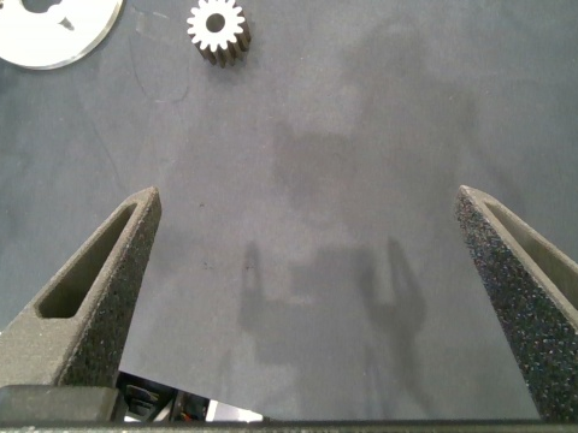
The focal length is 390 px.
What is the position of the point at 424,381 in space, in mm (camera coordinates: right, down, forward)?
(93, 115, 274)

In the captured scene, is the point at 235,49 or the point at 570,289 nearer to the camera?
the point at 570,289

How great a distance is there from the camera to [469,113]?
281 millimetres

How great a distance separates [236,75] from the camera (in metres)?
0.298

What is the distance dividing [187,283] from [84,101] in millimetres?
170

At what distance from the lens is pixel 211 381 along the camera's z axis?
0.944 feet

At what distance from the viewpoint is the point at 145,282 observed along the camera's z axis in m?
0.295

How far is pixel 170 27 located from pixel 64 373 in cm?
30.4

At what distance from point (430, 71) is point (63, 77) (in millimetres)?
289

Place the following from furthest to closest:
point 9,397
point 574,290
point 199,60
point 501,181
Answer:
point 199,60
point 501,181
point 574,290
point 9,397

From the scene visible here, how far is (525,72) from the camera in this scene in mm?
279

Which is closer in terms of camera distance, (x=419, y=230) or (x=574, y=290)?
(x=574, y=290)

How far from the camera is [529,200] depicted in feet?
0.898

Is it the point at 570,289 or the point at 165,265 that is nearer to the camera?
the point at 570,289

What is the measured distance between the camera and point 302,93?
0.960 ft

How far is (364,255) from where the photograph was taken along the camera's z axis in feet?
0.927

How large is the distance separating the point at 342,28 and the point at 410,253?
173 mm

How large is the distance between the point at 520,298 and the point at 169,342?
258mm

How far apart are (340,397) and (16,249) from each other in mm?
281

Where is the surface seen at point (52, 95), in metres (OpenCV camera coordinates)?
(-0.196, -0.100, 0.313)

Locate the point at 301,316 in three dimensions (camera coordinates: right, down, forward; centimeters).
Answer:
(0.9, 7.3, 28.4)

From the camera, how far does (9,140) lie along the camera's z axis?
31.4 cm

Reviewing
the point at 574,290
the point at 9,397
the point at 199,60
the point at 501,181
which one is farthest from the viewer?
the point at 199,60
